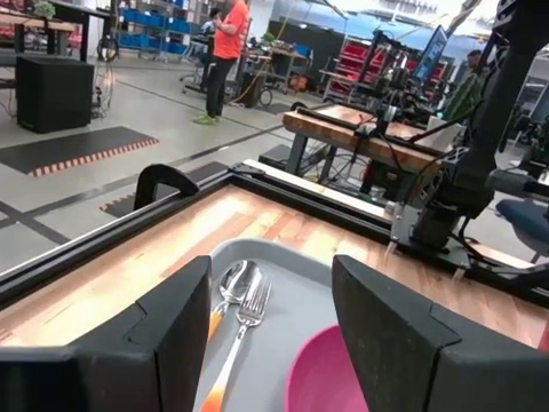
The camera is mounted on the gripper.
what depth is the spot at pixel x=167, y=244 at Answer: 46.6 cm
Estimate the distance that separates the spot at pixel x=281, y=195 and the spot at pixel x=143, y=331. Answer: 62.7 cm
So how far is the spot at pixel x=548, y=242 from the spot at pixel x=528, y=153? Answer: 82.1 cm
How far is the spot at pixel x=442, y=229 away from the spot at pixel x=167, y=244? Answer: 43.0 cm
